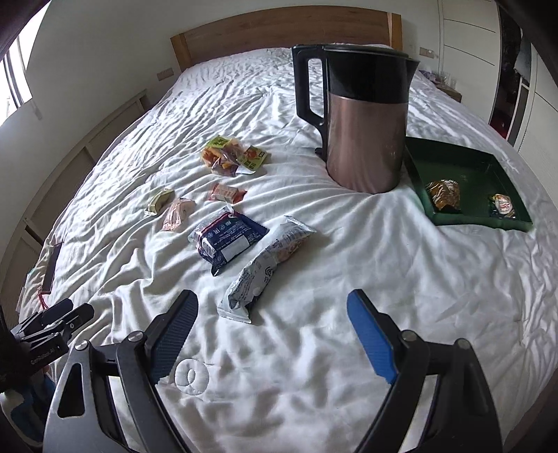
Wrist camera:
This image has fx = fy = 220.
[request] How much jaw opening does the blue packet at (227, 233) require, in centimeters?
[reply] 8.6 cm
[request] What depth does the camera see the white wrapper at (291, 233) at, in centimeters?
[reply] 24.9 cm
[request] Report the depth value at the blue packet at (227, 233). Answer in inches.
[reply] 11.2 in
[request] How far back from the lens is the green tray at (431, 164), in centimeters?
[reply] 34.0 cm
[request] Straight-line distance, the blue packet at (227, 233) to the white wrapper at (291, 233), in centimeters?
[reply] 8.9 cm
